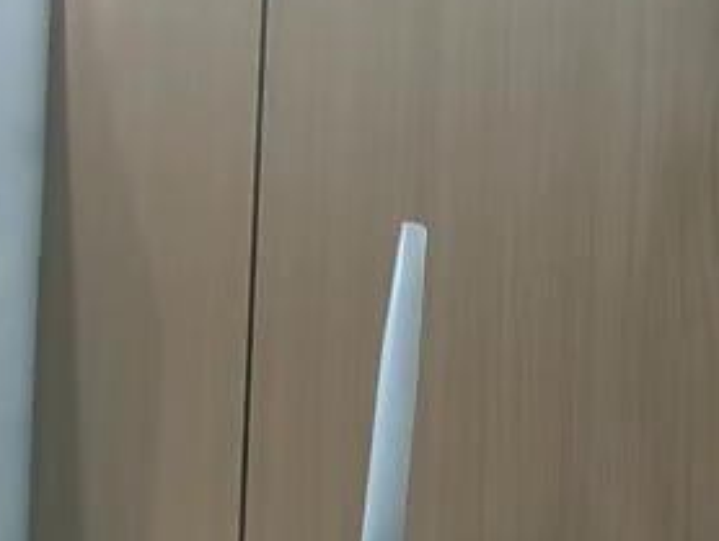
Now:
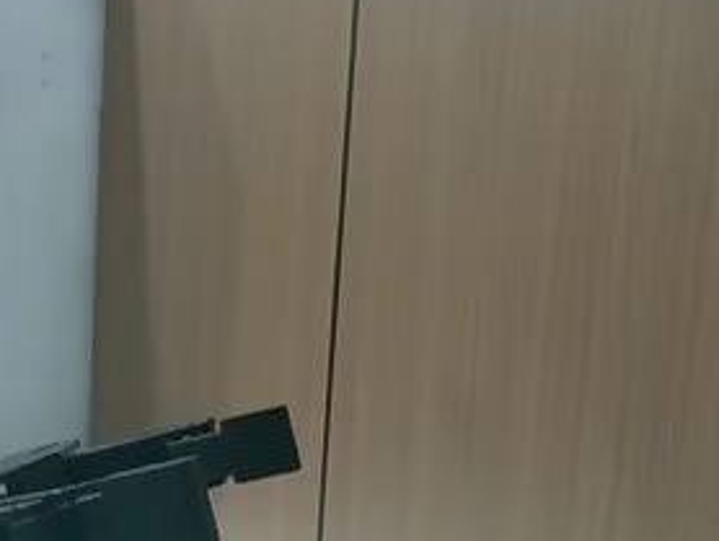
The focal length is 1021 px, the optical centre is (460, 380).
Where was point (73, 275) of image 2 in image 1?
[10, 427]
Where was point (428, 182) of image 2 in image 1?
[327, 307]
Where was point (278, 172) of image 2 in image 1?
[192, 307]
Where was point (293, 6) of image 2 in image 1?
[204, 140]
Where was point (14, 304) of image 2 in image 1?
out of view
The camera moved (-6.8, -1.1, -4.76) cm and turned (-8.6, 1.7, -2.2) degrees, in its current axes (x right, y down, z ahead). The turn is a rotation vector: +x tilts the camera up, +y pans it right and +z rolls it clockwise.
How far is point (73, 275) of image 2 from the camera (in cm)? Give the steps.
Match in image 1: (10, 427)
Lens distortion: small
With the camera's turn undone = (10, 427) rotated by (8.6, -1.7, 2.2) degrees = (-28, 255)
Shift in x = -28 − 73 = -101 px
Pixels from centre = -28 − 460 = -488 px
Depth = (focal length × move right − pixels from centre × move ahead) ÷ shift = (1021 × (-6.8) − (-488) × (-4.76)) ÷ (-101) = (-6942.8 − 2322.88) ÷ (-101) = -9265.68 ÷ (-101) = 91.7 cm
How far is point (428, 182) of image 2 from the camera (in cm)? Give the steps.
Match in image 1: (327, 307)
Lens distortion: small
With the camera's turn undone = (327, 307) rotated by (8.6, -1.7, 2.2) degrees = (299, 144)
Shift in x = 299 − 428 = -129 px
Pixels from centre = 299 − 460 = -161 px
Depth = (focal length × move right − pixels from centre × move ahead) ÷ shift = (1021 × (-6.8) − (-161) × (-4.76)) ÷ (-129) = (-6942.8 − 766.36) ÷ (-129) = -7709.16 ÷ (-129) = 59.8 cm
